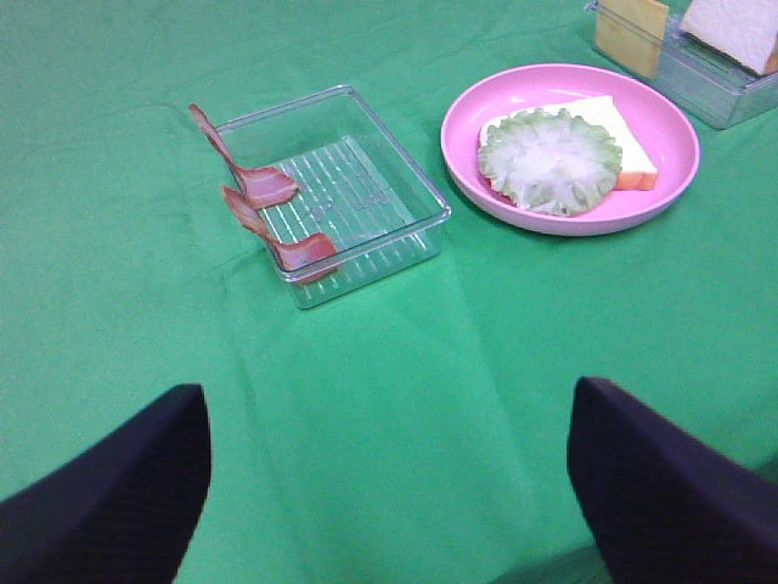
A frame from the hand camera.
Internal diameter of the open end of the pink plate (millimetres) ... 198 mm
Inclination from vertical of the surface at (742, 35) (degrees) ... 10 degrees
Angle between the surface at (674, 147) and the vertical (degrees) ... 48 degrees
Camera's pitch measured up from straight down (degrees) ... 38 degrees
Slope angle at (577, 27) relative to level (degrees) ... 0 degrees
